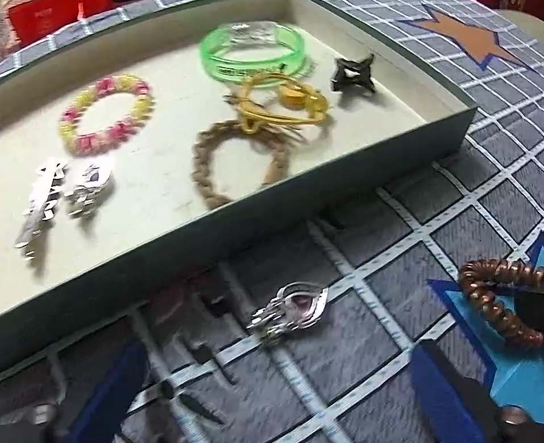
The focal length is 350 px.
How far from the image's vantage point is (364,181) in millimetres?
158

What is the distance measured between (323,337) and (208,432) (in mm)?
56

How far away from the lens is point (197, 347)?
0.12 metres

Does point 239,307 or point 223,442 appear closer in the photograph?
point 223,442

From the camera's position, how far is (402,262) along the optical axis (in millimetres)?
147

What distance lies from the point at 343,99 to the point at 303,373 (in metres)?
0.16

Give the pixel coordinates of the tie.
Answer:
(500, 304)

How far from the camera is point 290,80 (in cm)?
20.0

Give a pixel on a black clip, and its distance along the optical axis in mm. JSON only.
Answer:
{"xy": [352, 74], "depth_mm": 206}

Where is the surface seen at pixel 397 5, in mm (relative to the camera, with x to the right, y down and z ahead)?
(144, -255, 337)

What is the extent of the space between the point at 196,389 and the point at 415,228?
120mm

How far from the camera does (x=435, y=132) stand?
158 millimetres

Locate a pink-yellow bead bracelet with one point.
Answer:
(104, 122)

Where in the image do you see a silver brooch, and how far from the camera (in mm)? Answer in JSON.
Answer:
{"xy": [289, 307], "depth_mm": 134}

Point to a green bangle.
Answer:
(252, 48)

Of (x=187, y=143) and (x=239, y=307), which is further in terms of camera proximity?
(x=187, y=143)

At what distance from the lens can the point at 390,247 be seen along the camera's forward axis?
15.2 centimetres

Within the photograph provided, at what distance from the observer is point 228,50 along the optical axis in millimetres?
244

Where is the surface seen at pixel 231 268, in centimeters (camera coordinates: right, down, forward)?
(-1.7, 1.9, 14.5)

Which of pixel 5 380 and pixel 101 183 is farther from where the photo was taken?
pixel 101 183

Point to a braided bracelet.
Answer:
(239, 162)

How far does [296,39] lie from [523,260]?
0.21 metres

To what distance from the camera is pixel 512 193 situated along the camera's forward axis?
6.82 inches
